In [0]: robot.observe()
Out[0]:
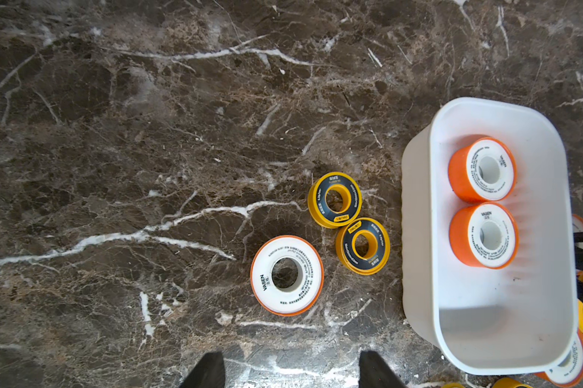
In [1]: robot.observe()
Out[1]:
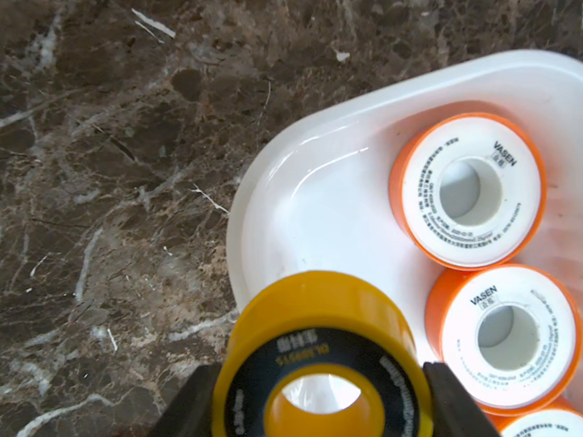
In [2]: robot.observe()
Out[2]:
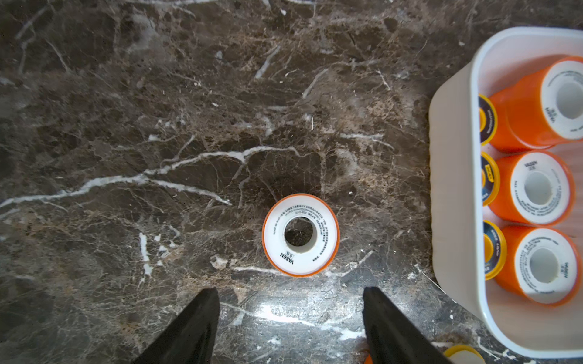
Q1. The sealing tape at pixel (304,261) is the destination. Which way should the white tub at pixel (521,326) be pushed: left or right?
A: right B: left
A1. B: left

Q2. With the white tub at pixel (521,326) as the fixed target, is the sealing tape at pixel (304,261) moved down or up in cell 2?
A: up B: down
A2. B: down

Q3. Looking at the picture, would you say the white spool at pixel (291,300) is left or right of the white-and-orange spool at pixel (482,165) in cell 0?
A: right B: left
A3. B: left

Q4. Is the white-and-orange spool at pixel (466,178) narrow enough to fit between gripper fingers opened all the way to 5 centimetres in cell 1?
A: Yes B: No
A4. B: No

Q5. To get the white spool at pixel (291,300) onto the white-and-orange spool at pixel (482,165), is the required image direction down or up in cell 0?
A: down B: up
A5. B: up

